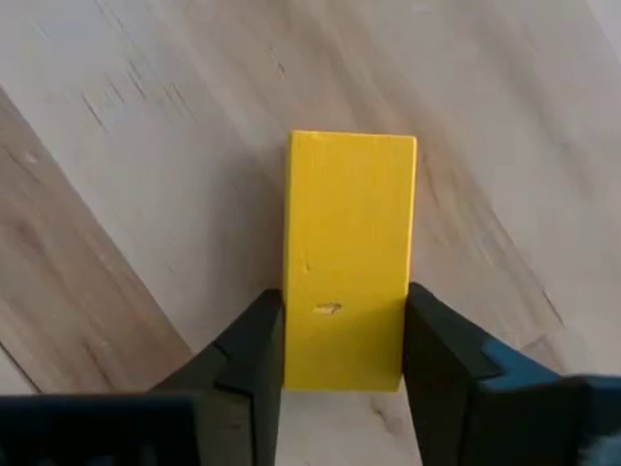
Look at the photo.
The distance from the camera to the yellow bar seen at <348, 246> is 3.7 inches.
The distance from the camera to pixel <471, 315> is 4.4 inches.
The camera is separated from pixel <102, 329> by 4.3 inches.
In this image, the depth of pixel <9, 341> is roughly 4.3 inches.
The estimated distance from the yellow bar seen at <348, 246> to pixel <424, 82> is 1.8 inches.
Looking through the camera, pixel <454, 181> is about 4.3 inches away.
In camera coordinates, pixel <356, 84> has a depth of 4.1 inches.
